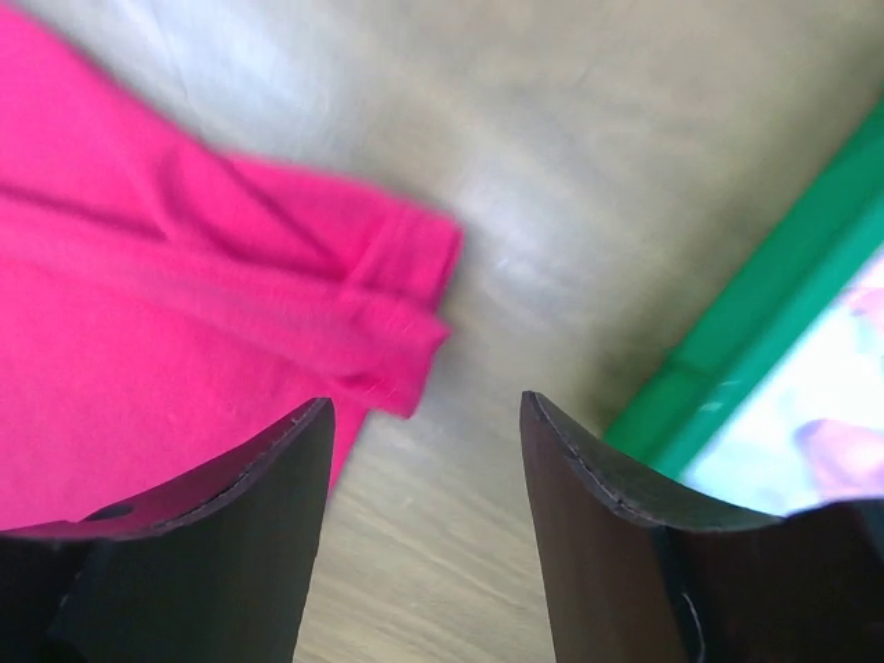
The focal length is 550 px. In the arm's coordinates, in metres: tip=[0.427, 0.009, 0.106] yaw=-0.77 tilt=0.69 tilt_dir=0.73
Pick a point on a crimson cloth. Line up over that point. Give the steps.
Crimson cloth: pixel (191, 290)
Going straight down, the gripper lands at: (422, 353)
Gap right in the image: about -0.088 m
Gap up in the image: about 0.026 m
Image right, in the arm's axes = (cos(yaw), sin(yaw)) = (cos(-0.77), sin(-0.77)) = (0.718, -0.696)
Image up, in the arm's axes = (-sin(yaw), cos(yaw)) = (0.696, 0.718)
Move = gap right * image right + gap up * image up = -0.088 * (0.718, -0.696) + 0.026 * (0.696, 0.718) = (-0.045, 0.080) m
Goal = tip + move = (0.427, 0.009) + (-0.045, 0.080) = (0.382, 0.089) m
Distance to move = sqrt((-0.045)^2 + 0.080^2) = 0.092 m
Lined up before the move (within 0.02 m)? 0.092 >= 0.02, so no
